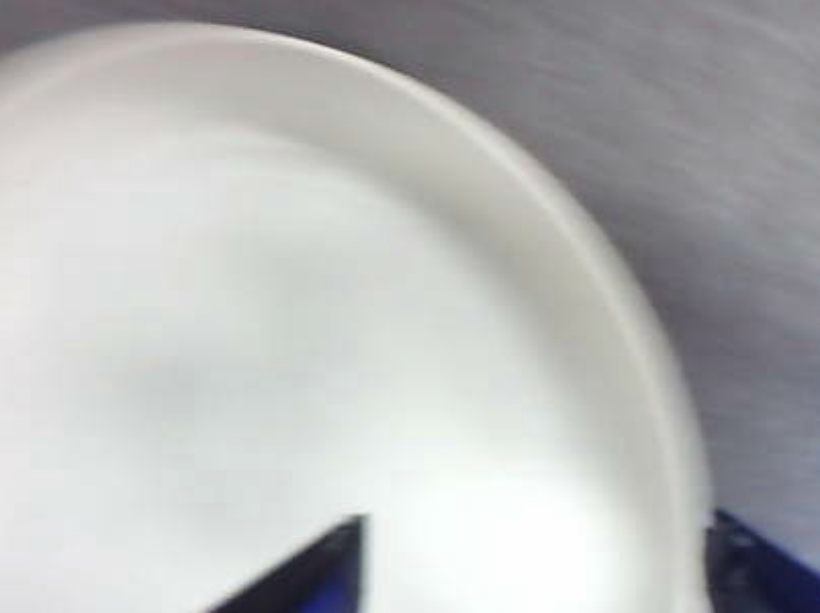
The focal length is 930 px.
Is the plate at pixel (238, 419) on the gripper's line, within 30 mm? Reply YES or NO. NO.
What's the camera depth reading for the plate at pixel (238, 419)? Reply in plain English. The plate at pixel (238, 419) sits 211 mm from the camera.
